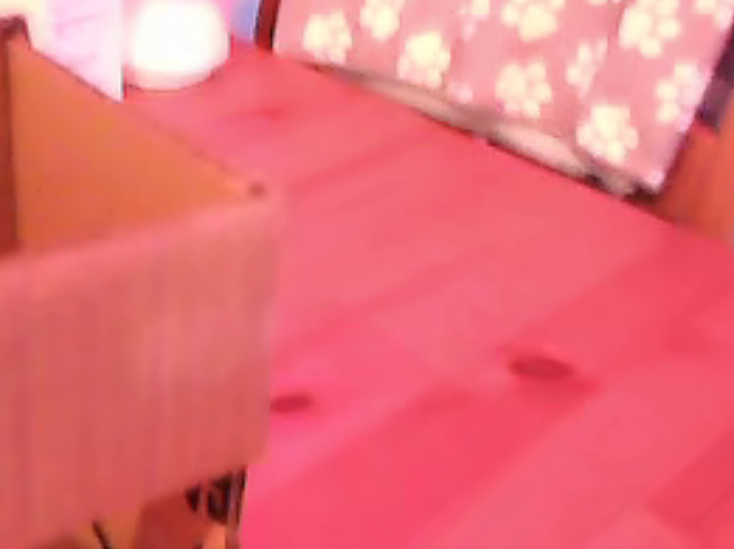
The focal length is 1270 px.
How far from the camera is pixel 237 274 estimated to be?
0.838ft

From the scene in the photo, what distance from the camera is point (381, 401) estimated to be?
49.6cm

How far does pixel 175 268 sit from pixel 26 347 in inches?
1.31

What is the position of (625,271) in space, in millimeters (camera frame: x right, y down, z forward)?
(118, 0, 604)

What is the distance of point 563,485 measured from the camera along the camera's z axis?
1.522 ft

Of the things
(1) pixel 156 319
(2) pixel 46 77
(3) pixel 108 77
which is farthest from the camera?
(3) pixel 108 77

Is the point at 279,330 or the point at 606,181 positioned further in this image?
the point at 606,181

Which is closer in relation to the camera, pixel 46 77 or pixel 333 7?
pixel 46 77

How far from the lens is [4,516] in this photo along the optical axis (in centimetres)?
24.3

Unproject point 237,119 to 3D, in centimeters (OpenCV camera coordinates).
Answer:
(-7.1, -8.5, 70.0)

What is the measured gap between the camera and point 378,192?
644 mm

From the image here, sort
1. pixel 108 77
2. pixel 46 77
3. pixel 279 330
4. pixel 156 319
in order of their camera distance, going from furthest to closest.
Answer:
pixel 108 77 → pixel 279 330 → pixel 46 77 → pixel 156 319

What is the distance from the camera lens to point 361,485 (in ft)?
1.476

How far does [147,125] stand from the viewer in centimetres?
28.9

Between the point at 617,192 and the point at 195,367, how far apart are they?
47.3cm

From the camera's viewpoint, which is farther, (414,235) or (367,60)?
(367,60)

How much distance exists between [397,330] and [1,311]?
326 mm

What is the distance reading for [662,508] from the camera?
18.16 inches

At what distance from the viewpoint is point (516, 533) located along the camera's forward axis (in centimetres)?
44.0

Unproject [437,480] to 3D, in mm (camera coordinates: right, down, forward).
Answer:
(25, 74, 458)

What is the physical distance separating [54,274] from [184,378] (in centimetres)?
4.2

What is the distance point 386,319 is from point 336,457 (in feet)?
0.323

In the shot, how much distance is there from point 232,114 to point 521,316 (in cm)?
23.0
